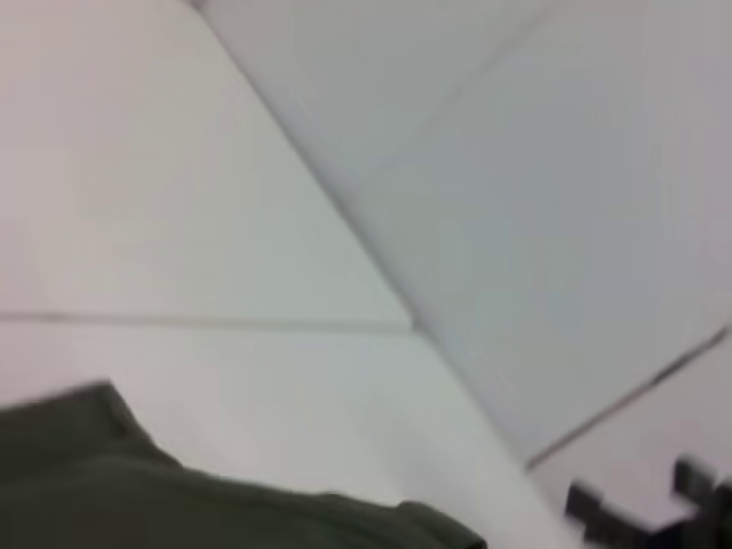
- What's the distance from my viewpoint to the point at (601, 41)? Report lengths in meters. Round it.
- 0.72 m
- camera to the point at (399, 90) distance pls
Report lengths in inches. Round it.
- 33 in
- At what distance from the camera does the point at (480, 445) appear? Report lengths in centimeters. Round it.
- 72 cm
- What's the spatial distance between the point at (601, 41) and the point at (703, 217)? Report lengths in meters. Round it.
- 0.21 m
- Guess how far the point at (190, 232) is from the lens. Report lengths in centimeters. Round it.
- 56 cm
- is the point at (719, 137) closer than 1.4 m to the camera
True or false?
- True
